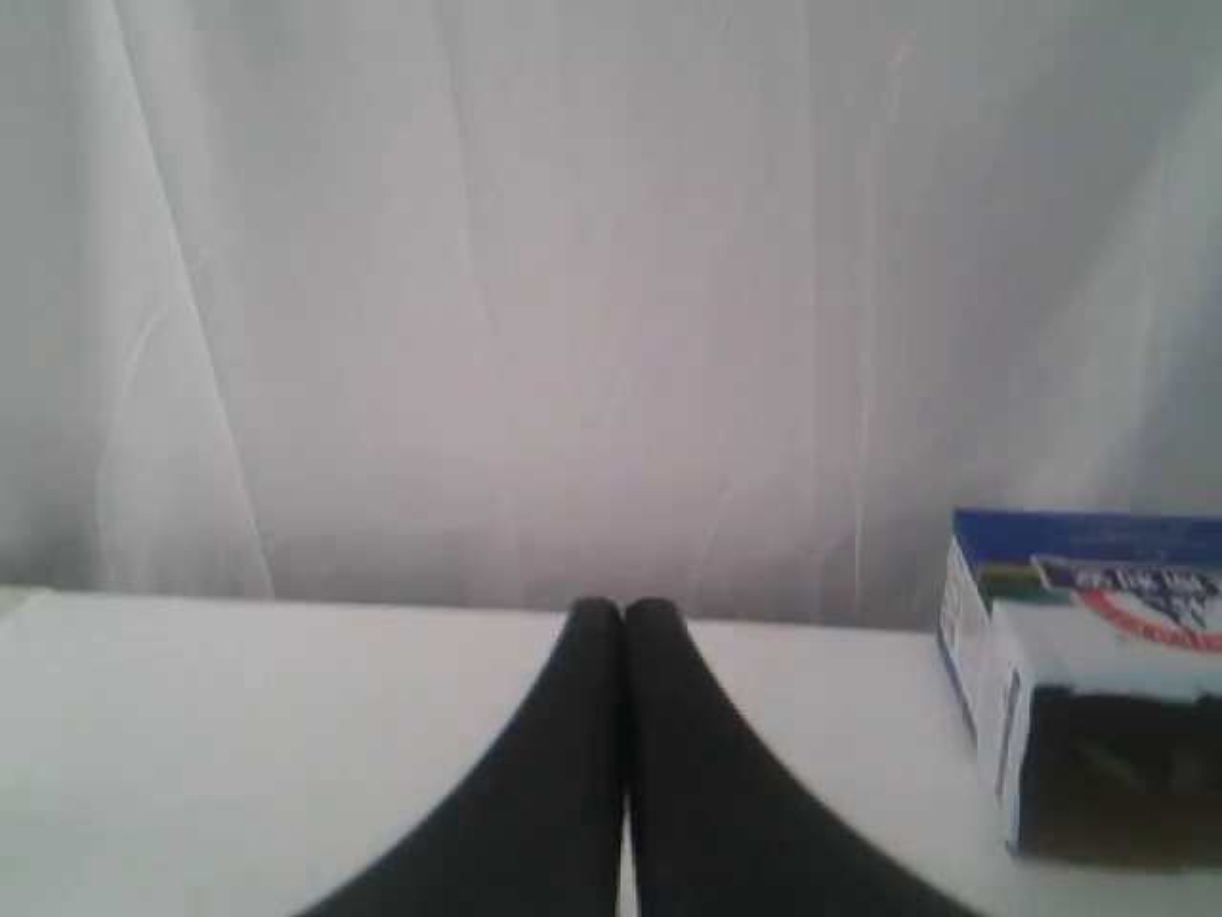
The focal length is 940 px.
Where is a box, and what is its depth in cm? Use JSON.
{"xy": [1079, 625], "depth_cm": 56.8}
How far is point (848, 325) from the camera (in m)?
0.71
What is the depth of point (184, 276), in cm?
77.8
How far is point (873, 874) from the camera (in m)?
0.06
